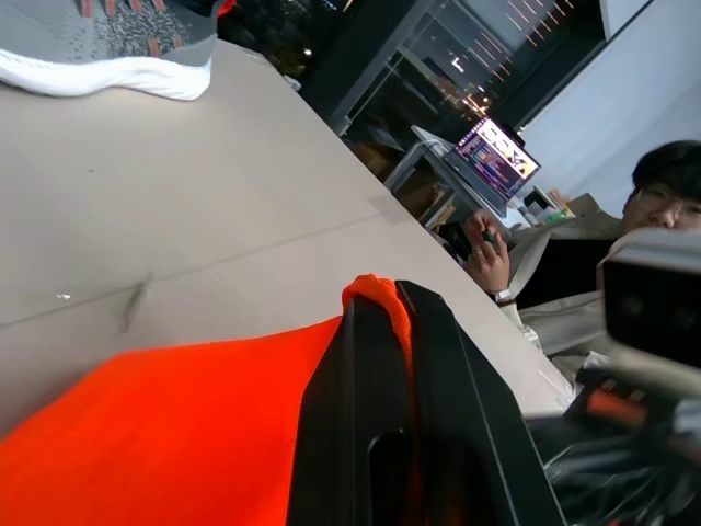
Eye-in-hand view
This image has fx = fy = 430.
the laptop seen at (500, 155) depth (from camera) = 150.8 cm
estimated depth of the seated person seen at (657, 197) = 86.0 cm
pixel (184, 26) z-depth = 39.1 cm
